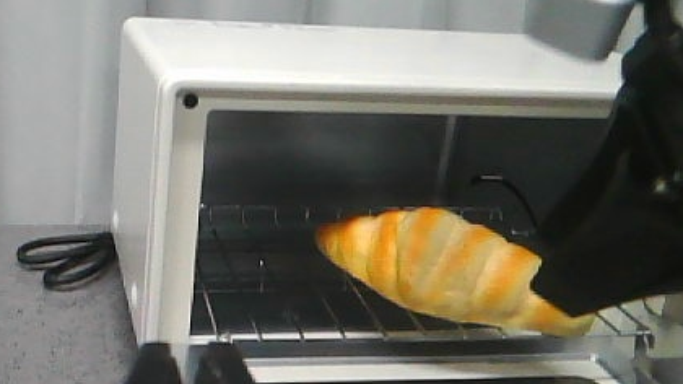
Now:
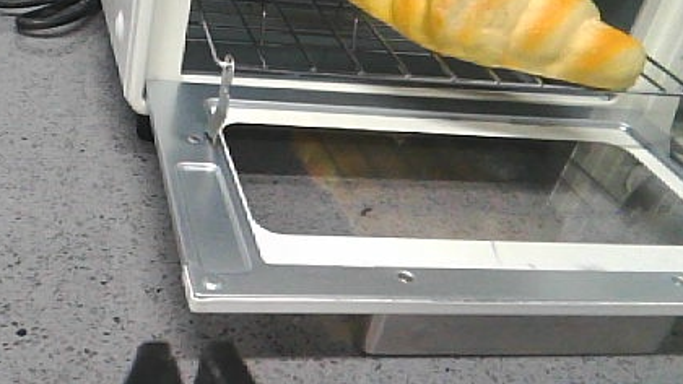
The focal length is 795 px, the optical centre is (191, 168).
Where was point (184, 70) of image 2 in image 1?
[192, 333]
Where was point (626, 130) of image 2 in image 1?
[597, 361]
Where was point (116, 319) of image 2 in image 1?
out of view
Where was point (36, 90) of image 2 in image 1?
[63, 349]
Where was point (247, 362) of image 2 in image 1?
out of view
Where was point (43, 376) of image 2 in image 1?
out of view
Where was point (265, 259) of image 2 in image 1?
out of view
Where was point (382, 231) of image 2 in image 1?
out of view
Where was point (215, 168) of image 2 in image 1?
out of view
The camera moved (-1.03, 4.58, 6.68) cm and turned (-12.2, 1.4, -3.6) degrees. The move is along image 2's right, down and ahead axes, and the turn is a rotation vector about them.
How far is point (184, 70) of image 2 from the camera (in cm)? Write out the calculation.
Match in image 1: (192, 333)
Lens distortion: small
With the camera's turn undone = (192, 333) rotated by (12.2, -1.4, 3.6) degrees = (168, 161)
Parallax in y = 161 - 70 = 91 px
Pixels from centre = 161 - 168 = -7 px
Depth = (focal length · move down - pixels from centre · move ahead) / parallax = (795 · 4.58 - (-7) · 6.68) / 91 = (3641.1 - (-46.76)) / 91 = 3687.86 / 91 = 40.5 cm
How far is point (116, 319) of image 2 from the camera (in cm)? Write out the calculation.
Match in image 1: out of view, so can't triangulate
Depth ≈ 31.0 cm
